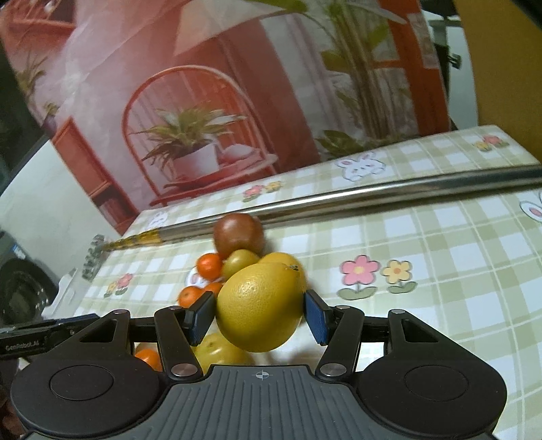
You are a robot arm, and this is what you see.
1. Find the real distance, not the image one, between the point at (56, 281) and the large yellow citrus fruit at (259, 306). Answer in inches.
~65.1 inches
2. I want the depth gap: how far behind the large yellow citrus fruit at (259, 306) is the point at (178, 264) in inches?
Estimated 10.6 inches.
3. Along the optical axis, what's the offset from the point at (207, 344) to the point at (56, 281) in inches?
I'd say 38.3 inches.
4. Give me the range from the camera to the point at (280, 405). Answer in inches.
Around 1.8 inches.
5. What's the depth to the point at (274, 213) in inches?
It's roughly 13.6 inches from the lens.
6. Please compute the straight-line distance between the point at (274, 213) and the point at (280, 405). Answer in inches.
It comes to 12.1 inches.
7. what depth is the point at (316, 246) at
Answer in inches.
11.6 inches from the camera.
